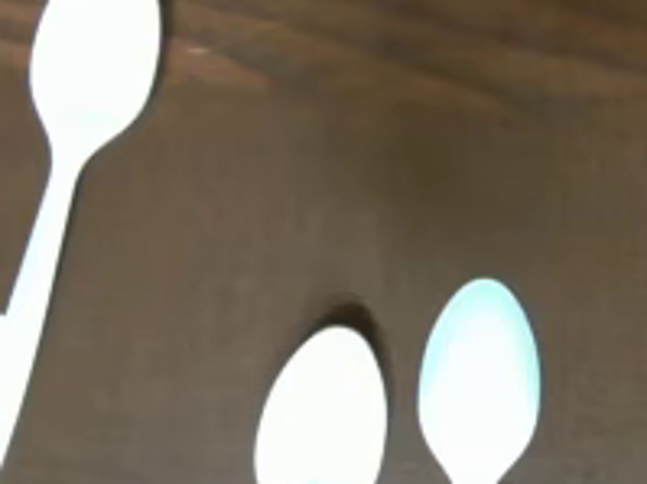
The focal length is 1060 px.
**Question:** Depth estimate for the point at (63, 89), please.
**Answer:** 345mm

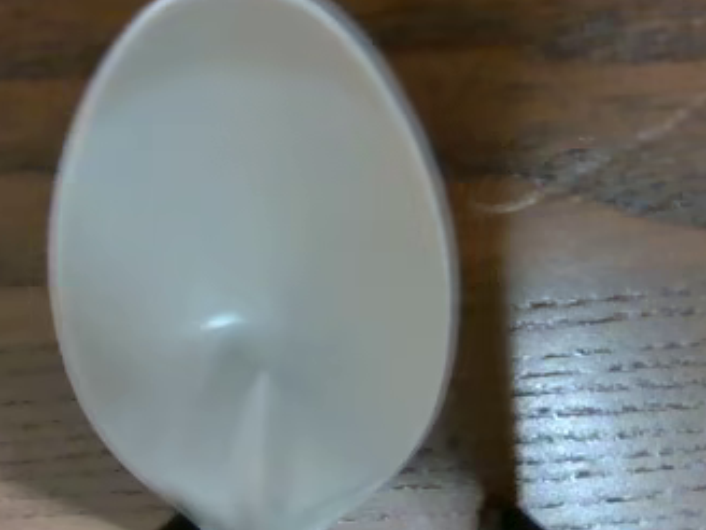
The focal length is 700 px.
**Question:** Depth estimate for the point at (31, 203), please.
**Answer:** 72mm

